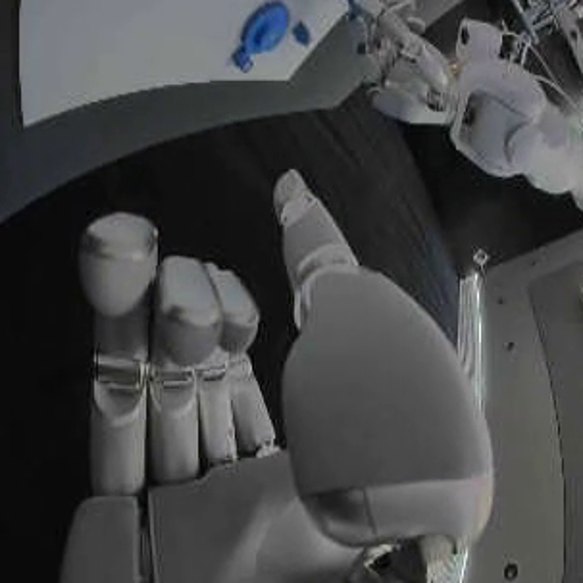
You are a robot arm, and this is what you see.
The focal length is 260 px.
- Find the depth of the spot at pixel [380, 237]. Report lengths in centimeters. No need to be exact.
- roughly 159 cm
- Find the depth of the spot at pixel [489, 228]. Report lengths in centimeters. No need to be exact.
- roughly 268 cm
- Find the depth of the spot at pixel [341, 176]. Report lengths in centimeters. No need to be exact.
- roughly 138 cm
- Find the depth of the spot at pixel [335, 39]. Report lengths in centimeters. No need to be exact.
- roughly 36 cm
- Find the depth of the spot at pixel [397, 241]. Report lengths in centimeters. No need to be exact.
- roughly 179 cm
